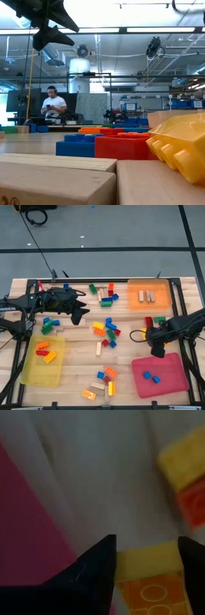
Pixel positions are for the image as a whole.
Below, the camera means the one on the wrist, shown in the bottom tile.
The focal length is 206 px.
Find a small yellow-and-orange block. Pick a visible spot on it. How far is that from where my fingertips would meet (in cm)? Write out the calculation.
Where the fingertips would meet: pixel (150, 543), depth ≈ 10.9 cm
Small yellow-and-orange block: pixel (148, 562), depth ≈ 9.5 cm
Forward = object depth - fingertip depth = 9.5 - 10.9 = -1.4 cm
Right of the fingertips ≈ -0.2 cm
Down from the fingertips ≈ 0.7 cm
Distance = √(forward² + right² + down²) = √((-1.4)² + (-0.2)² + 0.7²) = 1.6 cm
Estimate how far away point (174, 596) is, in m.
0.10
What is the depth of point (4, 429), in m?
0.17
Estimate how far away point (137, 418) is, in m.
0.17
